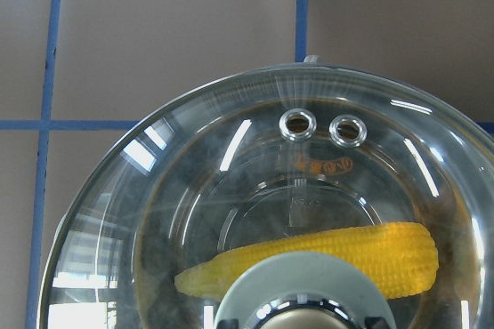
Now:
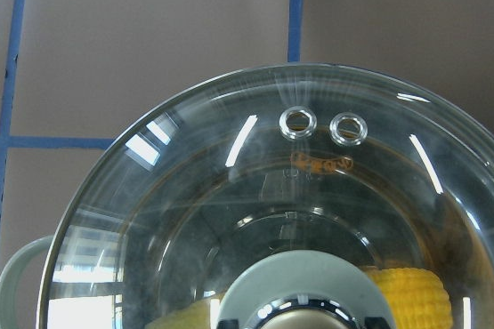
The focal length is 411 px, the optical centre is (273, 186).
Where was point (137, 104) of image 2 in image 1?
[162, 90]
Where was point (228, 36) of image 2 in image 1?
[242, 27]
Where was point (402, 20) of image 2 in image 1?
[399, 9]
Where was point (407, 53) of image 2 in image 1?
[403, 39]
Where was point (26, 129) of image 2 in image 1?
[65, 114]
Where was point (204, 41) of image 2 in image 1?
[220, 32]
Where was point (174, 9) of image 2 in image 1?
[193, 4]
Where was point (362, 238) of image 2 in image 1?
[361, 198]
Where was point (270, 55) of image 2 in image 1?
[279, 43]
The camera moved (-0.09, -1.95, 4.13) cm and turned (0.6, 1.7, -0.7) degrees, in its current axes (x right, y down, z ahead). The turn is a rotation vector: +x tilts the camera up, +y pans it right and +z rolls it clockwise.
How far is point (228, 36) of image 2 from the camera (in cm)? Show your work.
In image 1: (242, 27)
Lens distortion: small
Without the rotation = (242, 27) rotated by (-0.6, -1.7, 0.7) degrees = (232, 31)
Shift in y = 31 - 36 = -5 px, too small to triangulate
Estimated depth ~ 35.1 cm
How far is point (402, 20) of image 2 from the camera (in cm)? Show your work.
In image 1: (399, 9)
Lens distortion: small
Without the rotation = (399, 9) rotated by (-0.6, -1.7, 0.7) degrees = (387, 17)
Shift in x = 387 - 402 = -15 px
Pixels from centre = 387 - 273 = 114 px
Depth = (focal length * move right - pixels from centre * move ahead) / shift = (411 * (-0.09) - 114 * 4.13) / (-15) = (-36.99 - 470.82) / (-15) = -507.81 / (-15) = 33.9 cm
